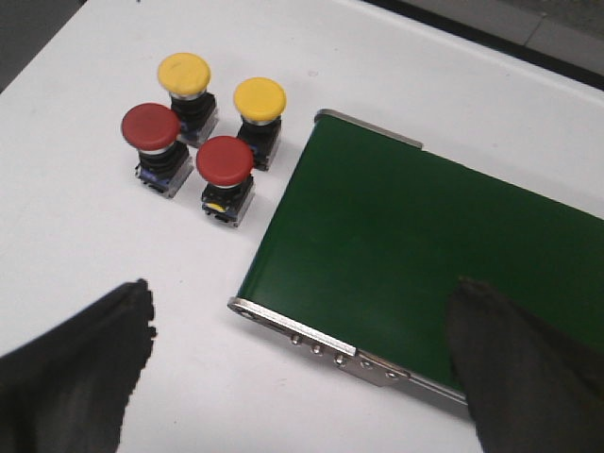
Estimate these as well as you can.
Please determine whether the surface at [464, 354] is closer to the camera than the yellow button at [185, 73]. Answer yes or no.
Yes

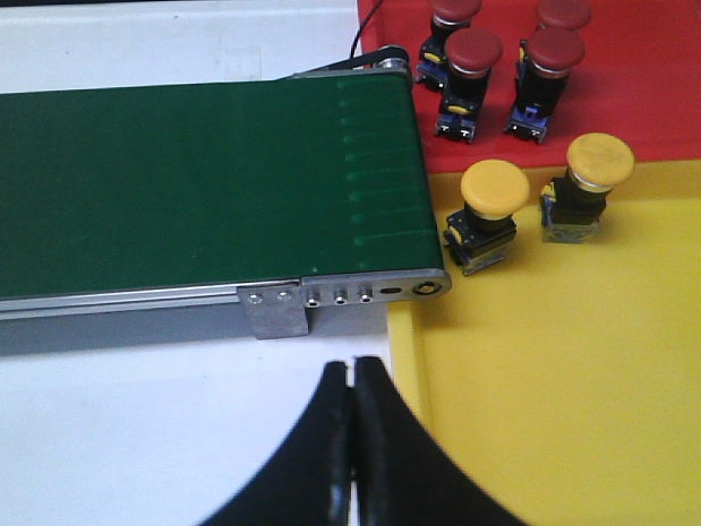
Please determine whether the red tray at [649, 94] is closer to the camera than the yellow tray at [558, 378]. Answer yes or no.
No

